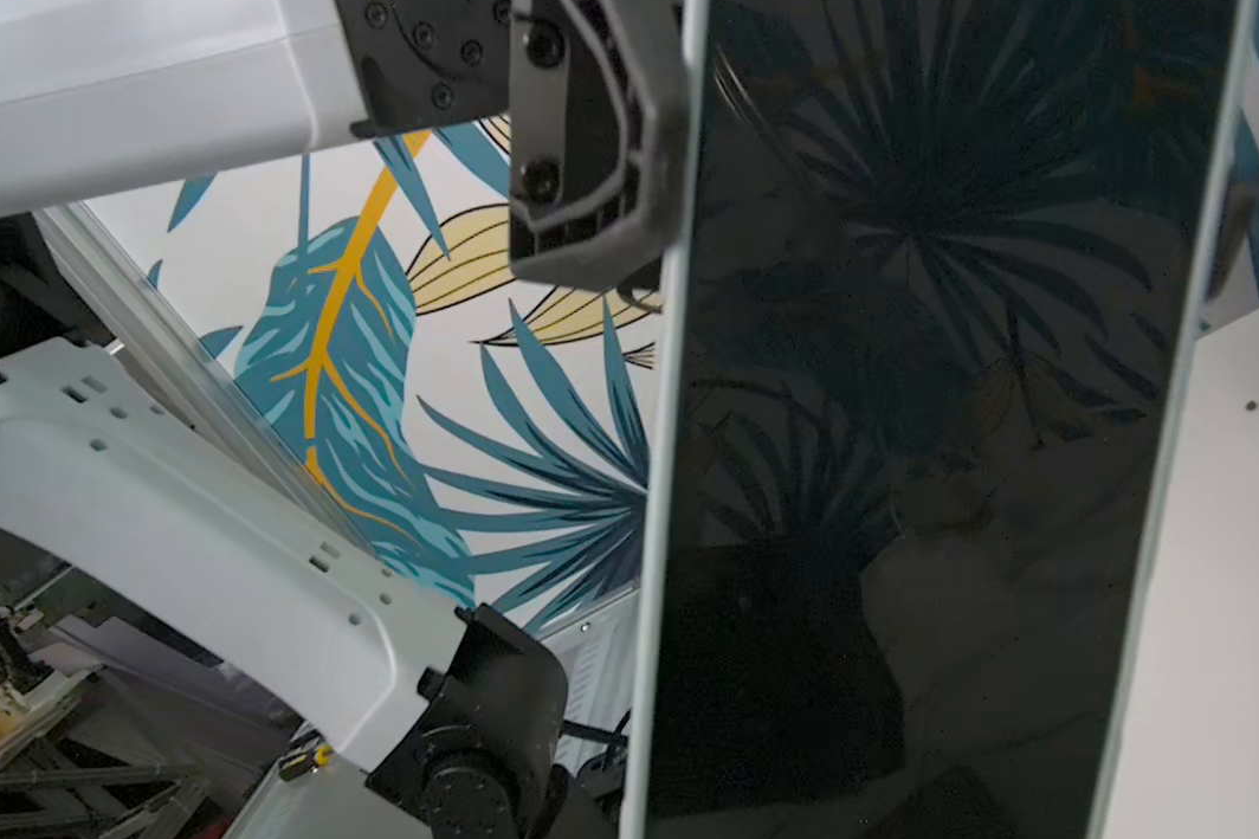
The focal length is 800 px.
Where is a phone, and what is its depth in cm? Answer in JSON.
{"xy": [918, 418], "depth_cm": 10.5}
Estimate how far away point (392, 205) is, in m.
0.58
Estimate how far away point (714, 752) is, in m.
0.11
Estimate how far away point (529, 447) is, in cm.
65.9
